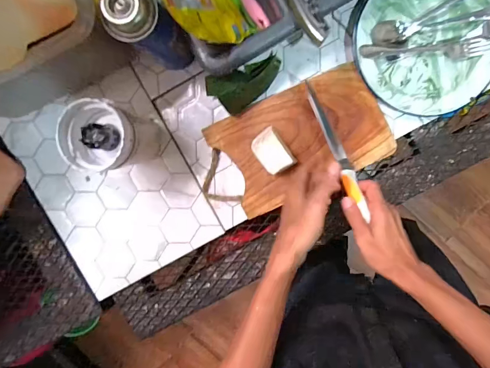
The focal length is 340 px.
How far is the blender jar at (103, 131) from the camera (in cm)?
49.7
